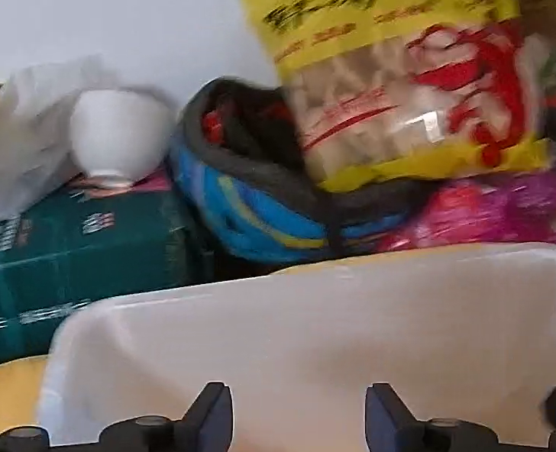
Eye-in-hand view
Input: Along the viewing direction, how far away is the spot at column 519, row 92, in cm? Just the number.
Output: 44.3
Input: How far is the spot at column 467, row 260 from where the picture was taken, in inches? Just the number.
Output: 11.3
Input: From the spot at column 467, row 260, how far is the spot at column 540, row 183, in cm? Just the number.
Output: 23.3
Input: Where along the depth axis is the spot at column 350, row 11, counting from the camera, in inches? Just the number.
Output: 19.1
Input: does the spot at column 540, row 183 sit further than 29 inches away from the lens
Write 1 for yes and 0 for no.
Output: 0
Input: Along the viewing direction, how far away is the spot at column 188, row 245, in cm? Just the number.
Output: 45.4
